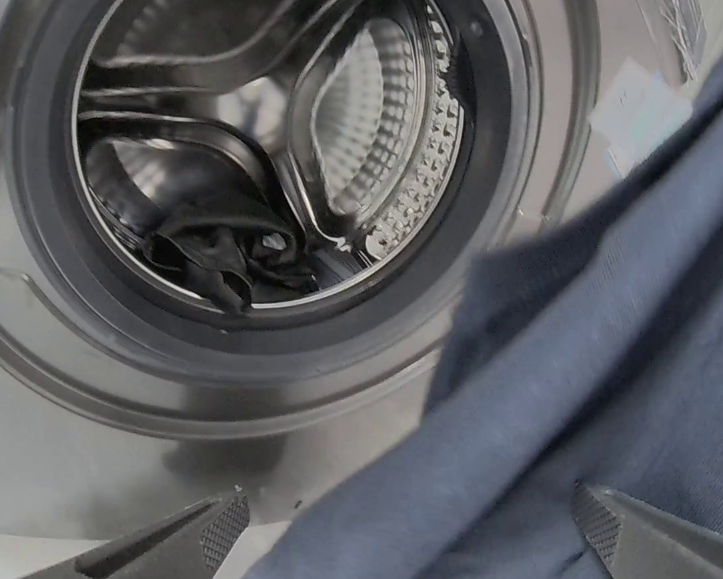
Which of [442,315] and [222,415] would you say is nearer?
[222,415]

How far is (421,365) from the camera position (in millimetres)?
334

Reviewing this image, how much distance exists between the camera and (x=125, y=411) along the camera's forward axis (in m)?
0.220

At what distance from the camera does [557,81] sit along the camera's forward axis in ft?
0.699

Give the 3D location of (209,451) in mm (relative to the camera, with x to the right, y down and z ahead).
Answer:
(-138, 140, 276)

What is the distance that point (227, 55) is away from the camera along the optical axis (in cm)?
34.8

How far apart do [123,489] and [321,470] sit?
21.1cm

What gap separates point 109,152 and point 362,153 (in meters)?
0.349

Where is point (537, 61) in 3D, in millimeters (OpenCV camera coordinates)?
(118, -164, 200)

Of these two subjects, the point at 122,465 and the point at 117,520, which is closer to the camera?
the point at 122,465

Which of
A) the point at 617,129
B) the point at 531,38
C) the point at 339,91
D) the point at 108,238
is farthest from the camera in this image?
the point at 339,91

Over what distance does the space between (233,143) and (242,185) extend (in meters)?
0.056

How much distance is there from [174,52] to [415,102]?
0.330 metres

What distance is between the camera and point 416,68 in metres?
0.458

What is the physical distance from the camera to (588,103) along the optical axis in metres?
0.228

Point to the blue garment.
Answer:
(672, 341)

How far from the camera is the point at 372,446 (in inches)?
15.21

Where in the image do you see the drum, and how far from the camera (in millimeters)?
(219, 256), 303 millimeters

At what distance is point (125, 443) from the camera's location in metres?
0.231
